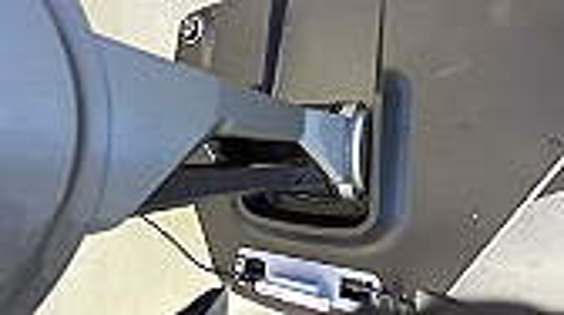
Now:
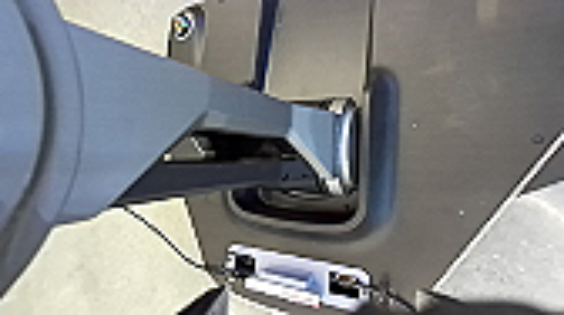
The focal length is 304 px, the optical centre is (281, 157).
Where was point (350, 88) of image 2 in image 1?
[361, 91]
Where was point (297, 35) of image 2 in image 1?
[306, 37]
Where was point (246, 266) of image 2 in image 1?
[256, 269]
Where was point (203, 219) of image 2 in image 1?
[213, 223]
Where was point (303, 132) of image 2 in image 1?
[315, 136]
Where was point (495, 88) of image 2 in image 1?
[509, 91]
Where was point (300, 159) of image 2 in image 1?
[311, 162]
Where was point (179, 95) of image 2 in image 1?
[198, 101]
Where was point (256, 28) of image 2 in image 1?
[265, 31]
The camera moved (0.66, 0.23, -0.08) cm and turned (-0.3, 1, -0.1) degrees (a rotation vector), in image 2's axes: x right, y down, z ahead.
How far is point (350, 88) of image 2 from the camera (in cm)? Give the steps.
Match in image 1: (361, 91)
Lens distortion: small
Without the rotation = (361, 91) rotated by (0.3, -1, 0.1) degrees = (356, 90)
Parallax in x = 356 - 350 = 6 px, too small to triangulate
Depth by eye ~ 45.4 cm
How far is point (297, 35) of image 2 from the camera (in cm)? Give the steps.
Match in image 1: (306, 37)
Lens distortion: small
Without the rotation = (306, 37) rotated by (0.3, -1, 0.1) degrees = (301, 35)
Parallax in x = 301 - 297 = 4 px, too small to triangulate
Depth by eye ~ 52.9 cm
